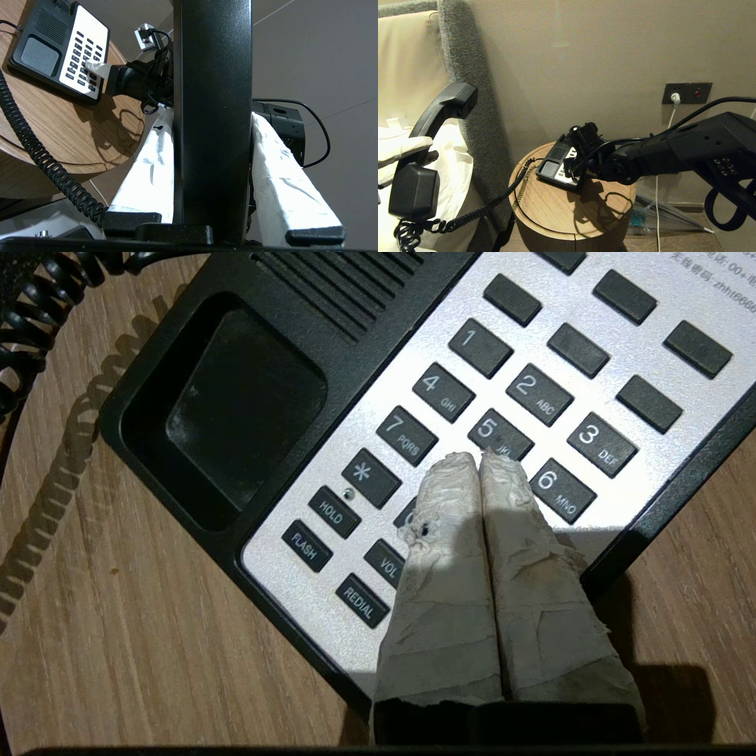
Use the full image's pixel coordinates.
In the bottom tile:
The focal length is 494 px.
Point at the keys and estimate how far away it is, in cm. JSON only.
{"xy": [505, 432], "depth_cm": 12.5}
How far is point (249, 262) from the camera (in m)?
0.146
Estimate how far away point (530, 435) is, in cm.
12.5
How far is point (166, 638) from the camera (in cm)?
17.6
